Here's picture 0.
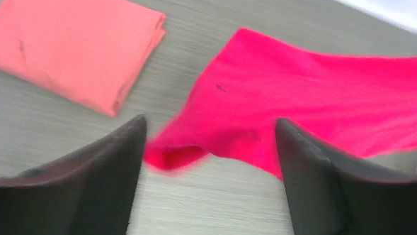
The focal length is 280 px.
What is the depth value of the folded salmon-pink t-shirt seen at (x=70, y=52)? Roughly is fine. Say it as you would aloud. forty-five centimetres
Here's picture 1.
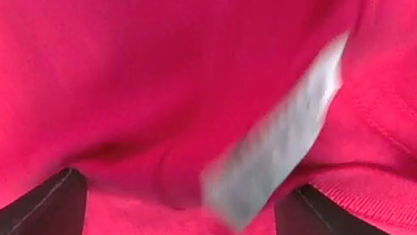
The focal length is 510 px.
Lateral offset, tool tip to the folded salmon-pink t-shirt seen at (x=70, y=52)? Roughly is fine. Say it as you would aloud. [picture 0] twenty-four centimetres to the left
